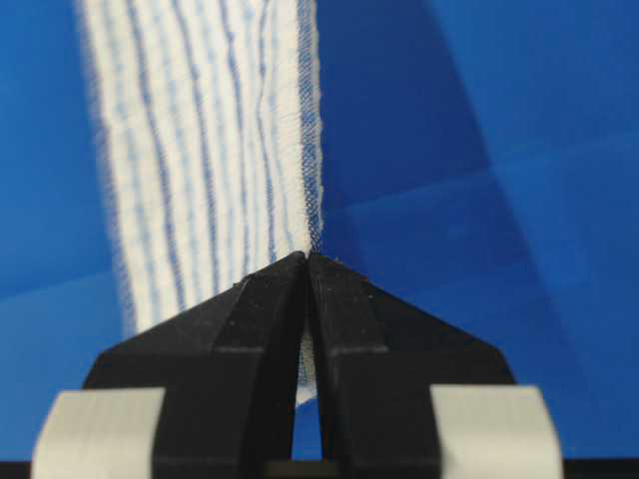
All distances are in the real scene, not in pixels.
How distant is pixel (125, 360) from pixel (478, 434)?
about 4.5 centimeters
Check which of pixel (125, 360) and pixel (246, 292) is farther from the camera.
pixel (246, 292)
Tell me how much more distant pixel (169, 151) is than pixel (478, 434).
about 21.2 centimeters
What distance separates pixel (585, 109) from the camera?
about 28.2 centimeters
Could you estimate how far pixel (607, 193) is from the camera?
about 27.0 centimeters
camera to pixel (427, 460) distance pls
about 7.8 centimeters
